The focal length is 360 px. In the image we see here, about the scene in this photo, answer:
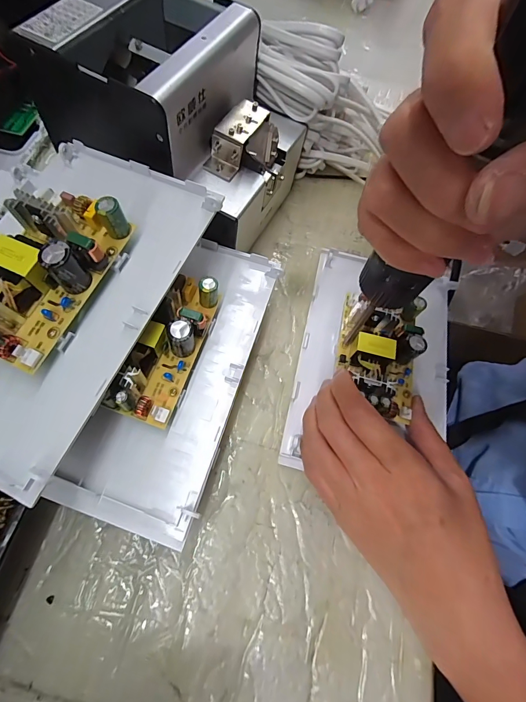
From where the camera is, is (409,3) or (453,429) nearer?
(453,429)

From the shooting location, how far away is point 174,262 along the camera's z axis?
0.208 metres

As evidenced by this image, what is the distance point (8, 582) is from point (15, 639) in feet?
0.099

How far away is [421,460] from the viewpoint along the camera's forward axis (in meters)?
0.225

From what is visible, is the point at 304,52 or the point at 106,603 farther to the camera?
the point at 304,52

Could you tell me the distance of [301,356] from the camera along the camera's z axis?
0.301m

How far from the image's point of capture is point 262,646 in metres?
0.233

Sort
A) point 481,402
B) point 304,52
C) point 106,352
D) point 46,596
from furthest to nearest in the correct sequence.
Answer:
1. point 481,402
2. point 304,52
3. point 46,596
4. point 106,352

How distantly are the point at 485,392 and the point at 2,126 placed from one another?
0.626m

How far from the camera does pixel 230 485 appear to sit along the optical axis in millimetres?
261

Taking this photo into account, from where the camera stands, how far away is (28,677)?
21.2cm

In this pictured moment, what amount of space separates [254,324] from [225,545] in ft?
0.490

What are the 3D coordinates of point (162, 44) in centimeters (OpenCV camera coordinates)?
(-8.2, -25.1, 26.6)

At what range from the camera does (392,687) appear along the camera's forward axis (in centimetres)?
23.4

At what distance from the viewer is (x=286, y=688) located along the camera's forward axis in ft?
0.742

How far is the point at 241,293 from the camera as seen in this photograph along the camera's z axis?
0.272 m

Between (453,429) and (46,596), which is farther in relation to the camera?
(453,429)

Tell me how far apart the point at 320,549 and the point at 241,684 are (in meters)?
0.085

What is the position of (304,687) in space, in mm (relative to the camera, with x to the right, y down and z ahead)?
(23, 194, 228)

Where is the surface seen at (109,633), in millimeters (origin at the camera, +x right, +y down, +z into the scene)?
(-93, 167, 223)

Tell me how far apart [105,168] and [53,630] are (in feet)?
0.954

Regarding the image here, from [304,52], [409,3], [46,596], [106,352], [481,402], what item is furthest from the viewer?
[409,3]
